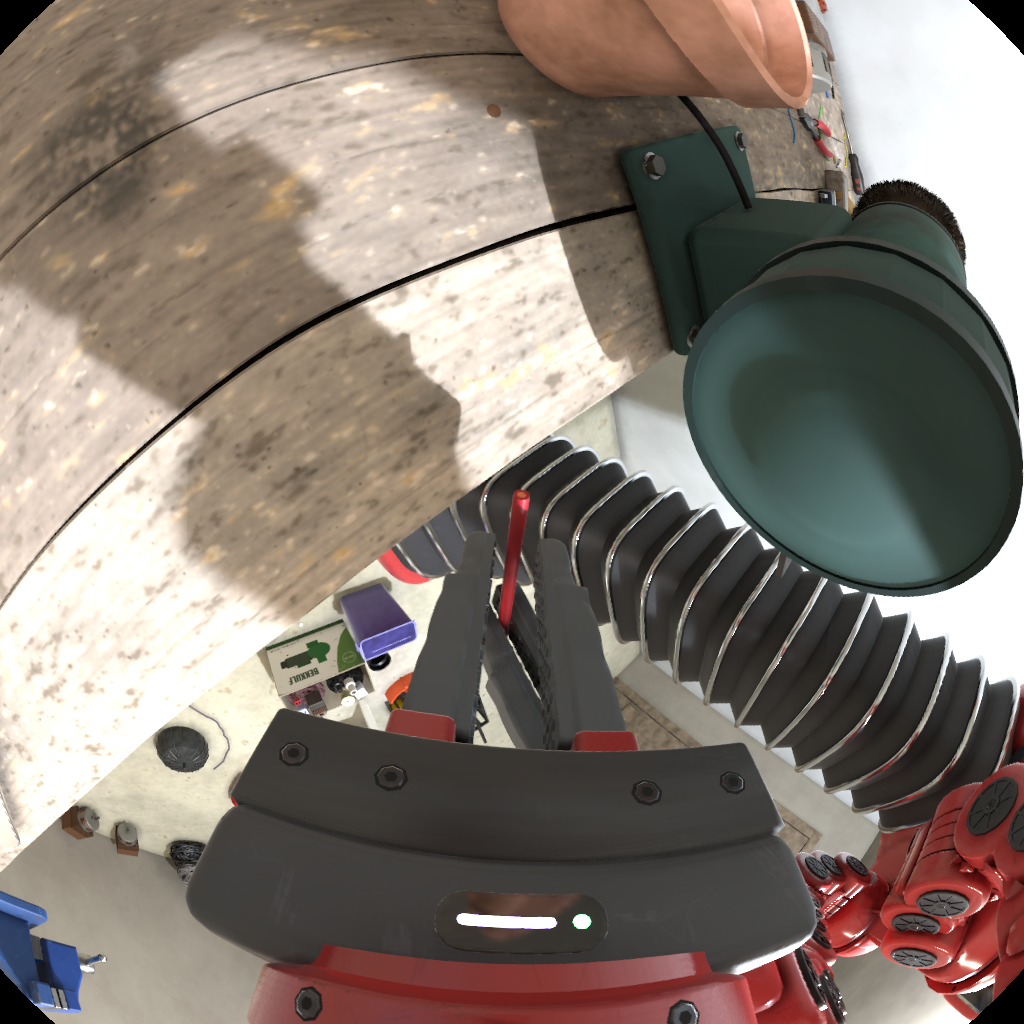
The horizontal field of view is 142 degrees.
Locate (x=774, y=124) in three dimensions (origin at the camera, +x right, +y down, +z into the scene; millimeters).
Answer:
(285, -421, 239)

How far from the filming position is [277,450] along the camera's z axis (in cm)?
14.6

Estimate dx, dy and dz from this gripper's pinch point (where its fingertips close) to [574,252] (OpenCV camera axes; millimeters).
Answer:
(32, -155, 21)

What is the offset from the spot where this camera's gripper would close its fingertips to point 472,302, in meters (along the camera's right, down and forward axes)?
(-0.019, -0.112, 0.003)

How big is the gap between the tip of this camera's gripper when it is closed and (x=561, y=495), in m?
0.546

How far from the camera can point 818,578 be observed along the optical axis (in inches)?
17.65

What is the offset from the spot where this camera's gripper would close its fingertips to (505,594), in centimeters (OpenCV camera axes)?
(-0.4, 1.5, -0.6)

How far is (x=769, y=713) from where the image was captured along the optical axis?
49.5 centimetres

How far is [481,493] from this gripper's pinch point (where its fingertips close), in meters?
0.667

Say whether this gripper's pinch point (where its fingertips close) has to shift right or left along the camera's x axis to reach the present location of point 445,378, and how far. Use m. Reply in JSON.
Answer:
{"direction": "left", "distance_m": 0.031}

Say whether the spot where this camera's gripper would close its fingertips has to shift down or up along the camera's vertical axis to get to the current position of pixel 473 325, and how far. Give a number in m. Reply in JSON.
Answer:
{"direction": "up", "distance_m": 0.102}

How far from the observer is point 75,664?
0.349ft

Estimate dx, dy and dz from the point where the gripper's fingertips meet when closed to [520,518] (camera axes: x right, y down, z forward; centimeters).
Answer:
(0.2, -1.5, -3.2)

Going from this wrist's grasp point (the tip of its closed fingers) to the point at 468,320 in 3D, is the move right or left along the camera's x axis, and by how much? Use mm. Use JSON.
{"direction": "left", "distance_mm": 21}

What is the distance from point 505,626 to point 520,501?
0.229ft

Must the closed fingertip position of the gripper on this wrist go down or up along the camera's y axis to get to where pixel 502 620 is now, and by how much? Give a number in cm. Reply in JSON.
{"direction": "down", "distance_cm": 2.9}

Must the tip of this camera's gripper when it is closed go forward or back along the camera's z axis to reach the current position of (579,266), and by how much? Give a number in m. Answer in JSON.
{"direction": "forward", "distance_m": 0.027}

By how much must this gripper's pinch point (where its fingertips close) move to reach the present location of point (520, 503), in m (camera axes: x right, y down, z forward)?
(0.001, -0.020, -0.036)
